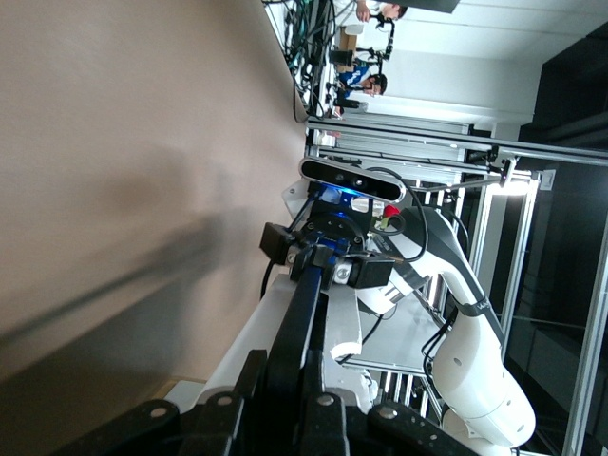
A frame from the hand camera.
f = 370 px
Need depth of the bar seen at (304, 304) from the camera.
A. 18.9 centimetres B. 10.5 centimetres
A
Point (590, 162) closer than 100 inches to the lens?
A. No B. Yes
B
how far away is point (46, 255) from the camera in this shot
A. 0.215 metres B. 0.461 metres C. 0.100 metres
A
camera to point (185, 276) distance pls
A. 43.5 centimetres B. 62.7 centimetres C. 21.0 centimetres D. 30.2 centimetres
A
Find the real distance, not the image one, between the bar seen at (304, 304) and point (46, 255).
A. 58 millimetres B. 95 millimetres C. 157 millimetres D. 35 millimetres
C
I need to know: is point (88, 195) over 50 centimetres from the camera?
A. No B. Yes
A
